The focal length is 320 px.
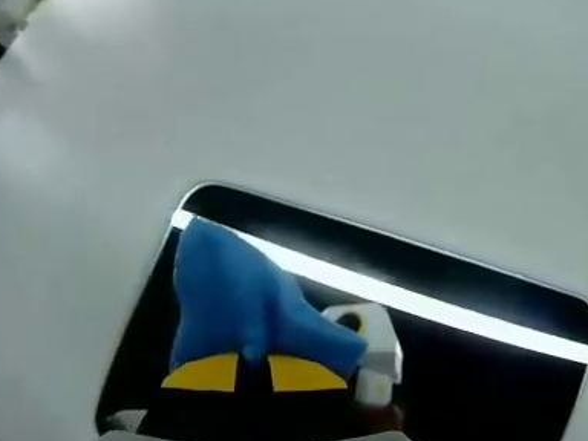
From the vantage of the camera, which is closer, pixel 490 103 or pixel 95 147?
pixel 490 103

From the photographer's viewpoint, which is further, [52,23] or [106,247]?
[52,23]

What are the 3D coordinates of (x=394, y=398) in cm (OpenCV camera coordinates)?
(4.4, 7.3, 11.4)

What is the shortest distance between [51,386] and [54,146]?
0.193 meters

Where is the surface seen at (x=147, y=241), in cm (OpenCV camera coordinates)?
(-8.0, 1.2, 16.6)

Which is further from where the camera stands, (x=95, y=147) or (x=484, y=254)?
(x=95, y=147)

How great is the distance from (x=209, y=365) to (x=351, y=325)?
6.2 centimetres

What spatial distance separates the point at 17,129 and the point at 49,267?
19.0cm

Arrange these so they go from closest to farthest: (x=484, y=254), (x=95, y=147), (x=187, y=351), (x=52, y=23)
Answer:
(x=187, y=351), (x=484, y=254), (x=95, y=147), (x=52, y=23)

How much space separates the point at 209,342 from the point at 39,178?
8.47 inches

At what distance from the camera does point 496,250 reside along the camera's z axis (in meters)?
0.133

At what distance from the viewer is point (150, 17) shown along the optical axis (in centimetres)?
24.4

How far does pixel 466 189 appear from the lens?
145 millimetres

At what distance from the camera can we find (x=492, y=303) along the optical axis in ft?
0.399

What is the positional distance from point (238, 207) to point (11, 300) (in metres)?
0.198

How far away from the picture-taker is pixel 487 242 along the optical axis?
0.135m

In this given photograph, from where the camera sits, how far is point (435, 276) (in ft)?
0.428

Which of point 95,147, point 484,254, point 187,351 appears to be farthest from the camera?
point 95,147

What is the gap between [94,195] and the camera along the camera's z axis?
0.184m

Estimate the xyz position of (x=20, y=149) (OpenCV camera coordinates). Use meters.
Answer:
(-0.261, -0.069, 0.224)

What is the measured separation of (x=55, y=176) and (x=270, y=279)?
0.199m

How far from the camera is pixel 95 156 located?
0.639ft

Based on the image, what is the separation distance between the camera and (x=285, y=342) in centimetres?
11.0
